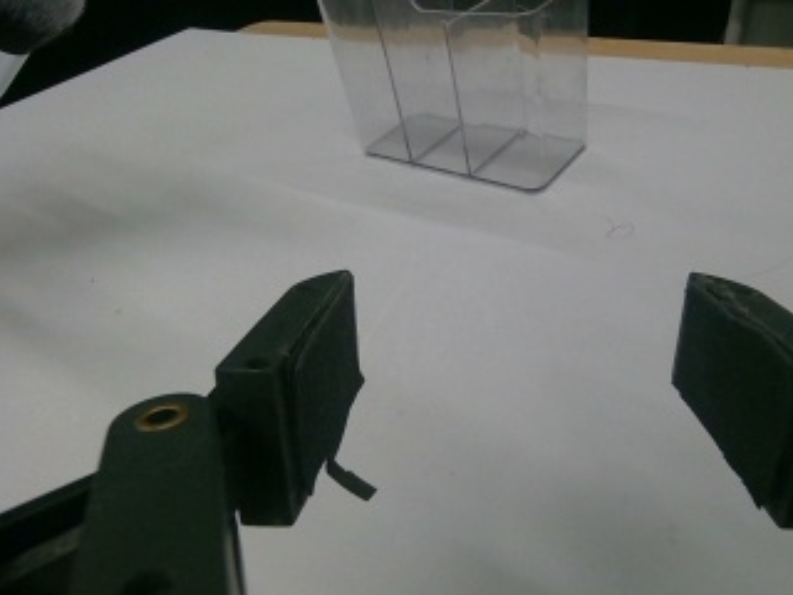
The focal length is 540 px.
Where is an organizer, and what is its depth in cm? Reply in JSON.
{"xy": [462, 70], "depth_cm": 24.8}
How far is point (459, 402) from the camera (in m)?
0.188
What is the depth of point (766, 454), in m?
0.077
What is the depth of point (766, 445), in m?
0.077
